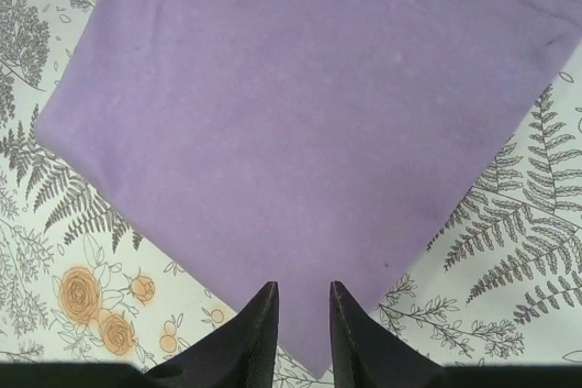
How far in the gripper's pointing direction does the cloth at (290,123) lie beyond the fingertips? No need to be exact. 4 in
